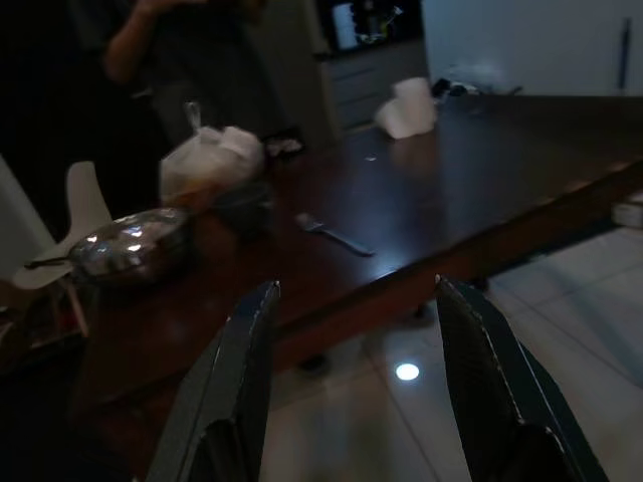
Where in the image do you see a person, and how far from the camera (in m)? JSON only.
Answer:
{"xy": [190, 50], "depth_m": 0.946}

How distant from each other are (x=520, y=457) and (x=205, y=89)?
3.314ft

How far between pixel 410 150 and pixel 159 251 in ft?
1.72

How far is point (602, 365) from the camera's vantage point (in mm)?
1071

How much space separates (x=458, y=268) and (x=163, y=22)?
89.1 centimetres

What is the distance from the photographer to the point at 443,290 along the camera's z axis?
107mm

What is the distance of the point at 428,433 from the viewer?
1001 mm

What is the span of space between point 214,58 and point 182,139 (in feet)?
0.65

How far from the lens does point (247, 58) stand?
38.81 inches

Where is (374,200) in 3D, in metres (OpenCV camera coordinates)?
(0.070, -0.059, 0.613)

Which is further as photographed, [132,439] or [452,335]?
[132,439]

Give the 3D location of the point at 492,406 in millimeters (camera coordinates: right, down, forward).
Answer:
(30, 30, 76)

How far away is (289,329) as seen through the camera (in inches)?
15.09

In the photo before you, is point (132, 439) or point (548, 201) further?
point (548, 201)

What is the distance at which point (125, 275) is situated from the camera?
1.630ft

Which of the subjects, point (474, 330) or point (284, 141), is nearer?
point (474, 330)

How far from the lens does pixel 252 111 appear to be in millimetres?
980

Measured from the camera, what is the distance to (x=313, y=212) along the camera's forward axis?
631mm
